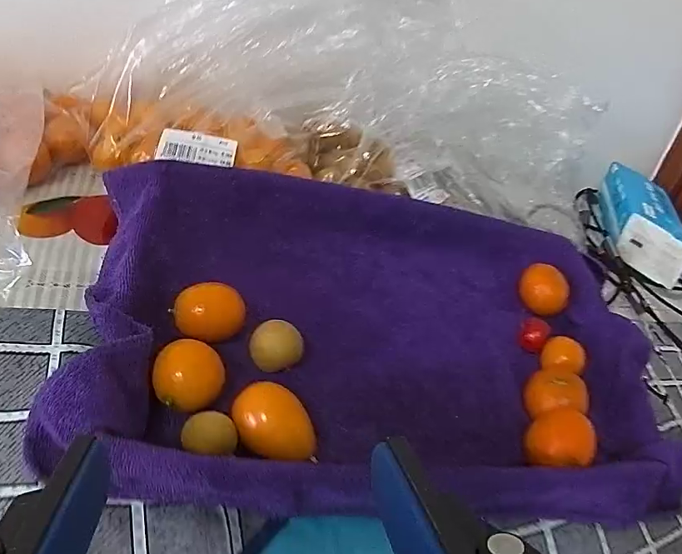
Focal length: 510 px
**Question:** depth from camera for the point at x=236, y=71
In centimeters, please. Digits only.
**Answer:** 36.5

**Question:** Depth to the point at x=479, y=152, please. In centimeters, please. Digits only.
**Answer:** 44.4

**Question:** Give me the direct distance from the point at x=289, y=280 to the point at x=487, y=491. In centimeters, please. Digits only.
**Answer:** 17.0

